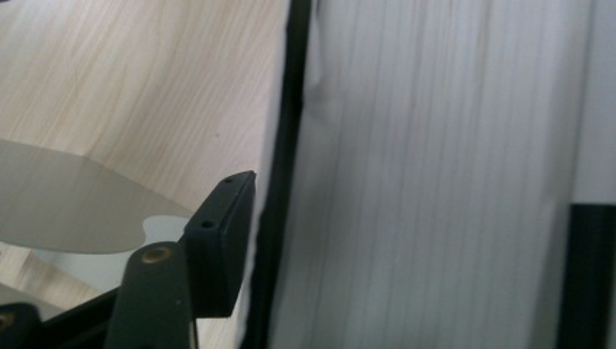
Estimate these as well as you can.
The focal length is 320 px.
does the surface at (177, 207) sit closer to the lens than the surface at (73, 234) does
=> No
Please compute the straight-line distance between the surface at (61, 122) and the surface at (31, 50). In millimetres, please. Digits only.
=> 70
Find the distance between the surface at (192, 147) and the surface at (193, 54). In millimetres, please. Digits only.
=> 78
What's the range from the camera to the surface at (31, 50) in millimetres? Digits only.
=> 265
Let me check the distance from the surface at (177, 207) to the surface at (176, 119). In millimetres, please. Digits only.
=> 70
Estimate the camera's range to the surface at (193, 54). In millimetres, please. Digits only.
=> 260
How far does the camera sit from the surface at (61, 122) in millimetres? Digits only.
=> 258
